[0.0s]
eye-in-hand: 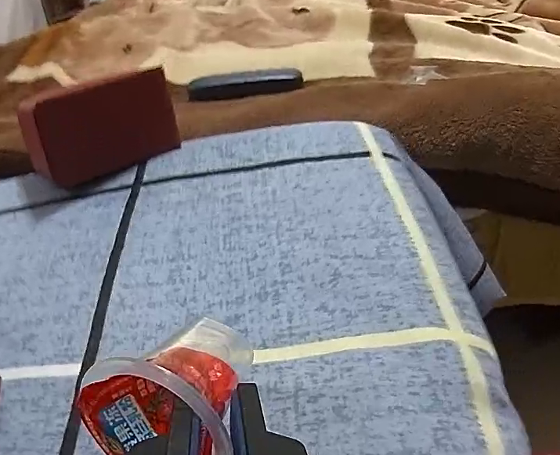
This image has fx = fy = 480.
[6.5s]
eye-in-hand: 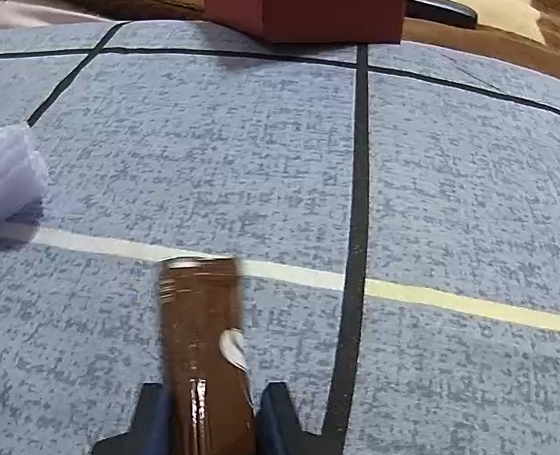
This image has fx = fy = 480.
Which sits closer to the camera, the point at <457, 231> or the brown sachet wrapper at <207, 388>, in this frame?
The brown sachet wrapper at <207, 388>.

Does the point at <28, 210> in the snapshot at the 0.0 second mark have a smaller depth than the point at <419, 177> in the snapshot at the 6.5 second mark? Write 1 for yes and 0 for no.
0

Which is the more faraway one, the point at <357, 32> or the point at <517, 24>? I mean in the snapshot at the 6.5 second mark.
The point at <517, 24>.

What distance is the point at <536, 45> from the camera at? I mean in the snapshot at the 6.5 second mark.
18.5 inches.

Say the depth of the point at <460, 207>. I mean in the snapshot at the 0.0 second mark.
18.7 inches.

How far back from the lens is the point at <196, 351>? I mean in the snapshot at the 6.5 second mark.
4.9 inches.

